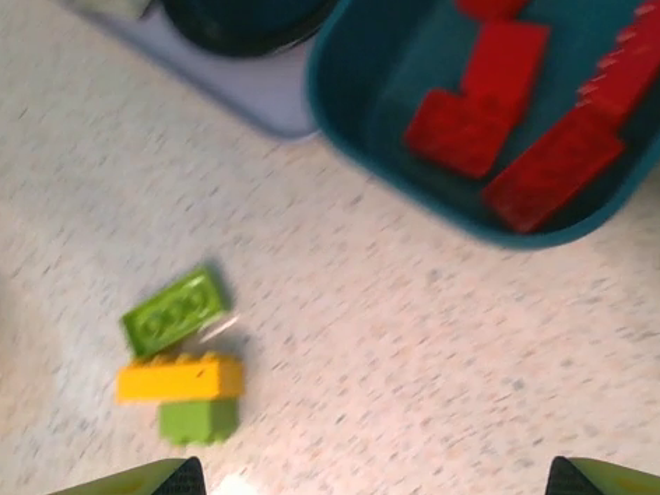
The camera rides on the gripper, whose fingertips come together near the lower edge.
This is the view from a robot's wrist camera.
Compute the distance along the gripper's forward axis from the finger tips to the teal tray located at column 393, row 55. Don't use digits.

Twenty-seven centimetres.

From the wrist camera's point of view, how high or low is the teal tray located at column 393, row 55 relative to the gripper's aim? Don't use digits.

Up: five centimetres.

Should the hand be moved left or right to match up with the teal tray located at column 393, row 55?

Right.

